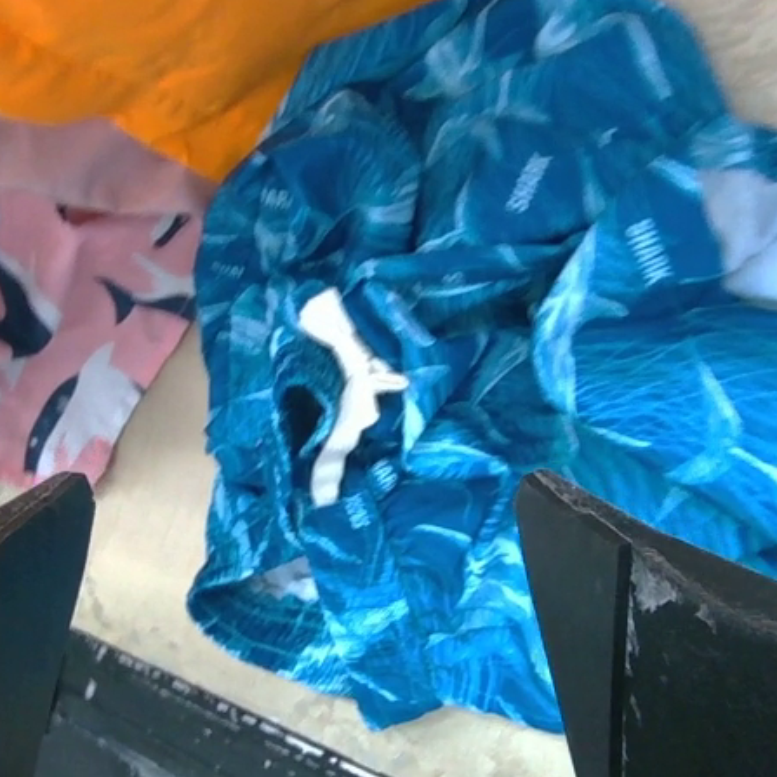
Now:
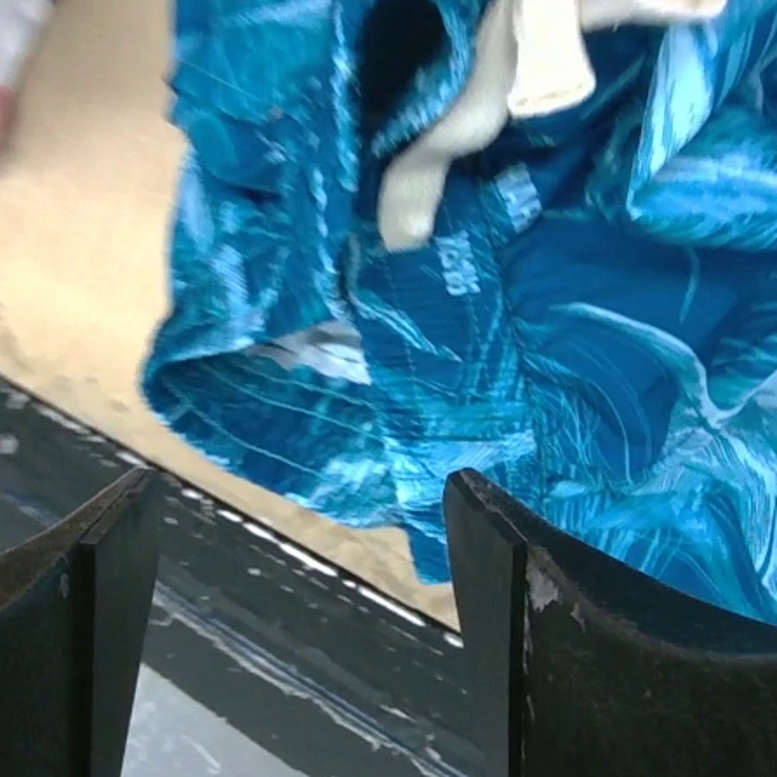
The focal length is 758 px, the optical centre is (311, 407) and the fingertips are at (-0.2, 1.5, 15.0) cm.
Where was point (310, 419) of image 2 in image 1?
[293, 625]
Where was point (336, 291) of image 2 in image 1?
[289, 525]
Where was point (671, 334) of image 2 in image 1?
[462, 532]
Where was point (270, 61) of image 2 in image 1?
[256, 417]
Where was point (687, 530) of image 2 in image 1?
[505, 654]
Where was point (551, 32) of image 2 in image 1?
[363, 396]
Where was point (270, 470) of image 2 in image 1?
[268, 657]
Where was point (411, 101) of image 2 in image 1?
[315, 430]
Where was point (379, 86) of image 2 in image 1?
[300, 425]
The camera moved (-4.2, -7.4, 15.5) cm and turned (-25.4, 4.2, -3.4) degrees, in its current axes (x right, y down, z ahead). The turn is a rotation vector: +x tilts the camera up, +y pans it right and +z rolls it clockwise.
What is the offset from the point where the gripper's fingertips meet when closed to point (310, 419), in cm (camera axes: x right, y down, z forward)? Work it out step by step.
Match in image 1: (293, 625)
Lens distortion: small
Without the rotation = (293, 625) rotated by (25.4, -4.2, 3.4) degrees = (235, 279)
Parallax in y = 279 - 419 = -140 px
Pixels from centre = 279 - 407 = -128 px
Depth = (focal length * move down - pixels from centre * move ahead) / parallax = (758 * (-7.4) - (-128) * 15.5) / (-140) = (-5609.2 - (-1984)) / (-140) = -3625.2 / (-140) = 25.9 cm
Right of the camera = (x - centre x) * depth / focal length = (310 - 311) * 25.9 / 758 = 0.0 cm
Down from the camera = (y - centre y) * depth / focal length = (419 - 407) * 25.9 / 758 = 0.4 cm
Offset = (right, down, depth) - fingertips = (0.0, 0.4, 25.9) - (-0.2, 1.5, 15.0) = (0.2, -1.1, 10.9) cm
If I closed now, would that point be between the fingertips? no
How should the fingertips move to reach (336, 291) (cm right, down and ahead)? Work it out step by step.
Match in image 1: (289, 525)
Lens distortion: small
Without the rotation = (289, 525) rotated by (25.4, -4.2, 3.4) degrees = (234, 178)
Parallax in y = 178 - 291 = -113 px
Pixels from centre = 178 - 407 = -229 px
Depth = (focal length * move down - pixels from centre * move ahead) / parallax = (758 * (-7.4) - (-229) * 15.5) / (-113) = (-5609.2 - (-3549.5)) / (-113) = -2059.7 / (-113) = 18.2 cm
Right of the camera = (x - centre x) * depth / focal length = (336 - 311) * 18.2 / 758 = 0.6 cm
Down from the camera = (y - centre y) * depth / focal length = (291 - 407) * 18.2 / 758 = -2.8 cm
Offset = (right, down, depth) - fingertips = (0.6, -2.8, 18.2) - (-0.2, 1.5, 15.0) = (0.8, -4.3, 3.2) cm
If I closed now, would that point be between the fingertips? no
